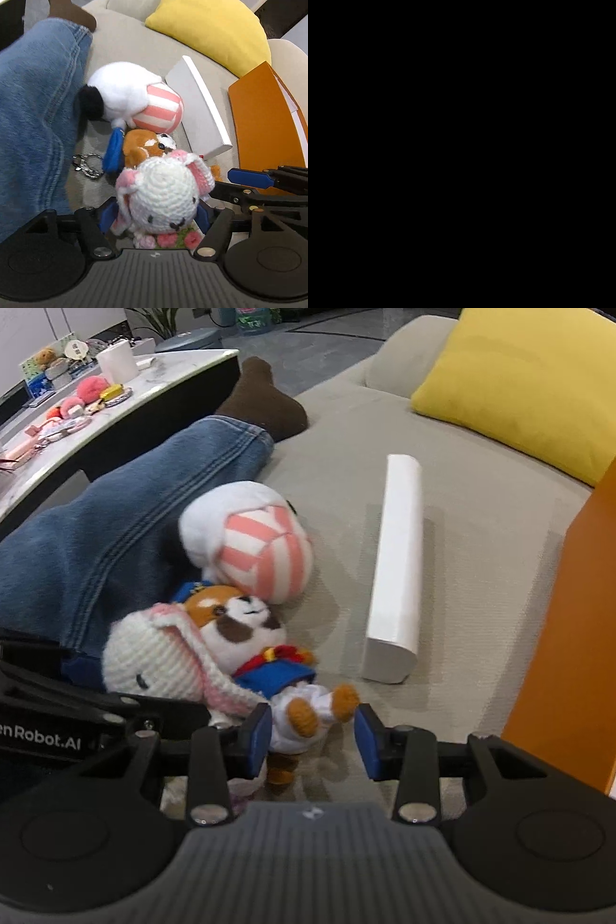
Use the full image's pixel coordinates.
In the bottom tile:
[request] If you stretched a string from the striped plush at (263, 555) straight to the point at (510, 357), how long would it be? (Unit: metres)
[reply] Close to 0.404 meters.
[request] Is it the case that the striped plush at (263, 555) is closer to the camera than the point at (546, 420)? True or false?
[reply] true
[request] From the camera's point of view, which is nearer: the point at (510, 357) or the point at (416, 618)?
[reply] The point at (416, 618) is closer to the camera.
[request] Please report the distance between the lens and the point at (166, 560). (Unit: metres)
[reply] It's about 0.253 meters away.
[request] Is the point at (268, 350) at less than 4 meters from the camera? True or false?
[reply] true
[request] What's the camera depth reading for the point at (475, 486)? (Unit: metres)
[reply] Maybe 0.322 meters.
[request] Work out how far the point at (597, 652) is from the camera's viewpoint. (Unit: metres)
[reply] It's about 0.129 meters away.
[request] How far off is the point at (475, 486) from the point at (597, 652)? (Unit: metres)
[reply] Roughly 0.248 meters.
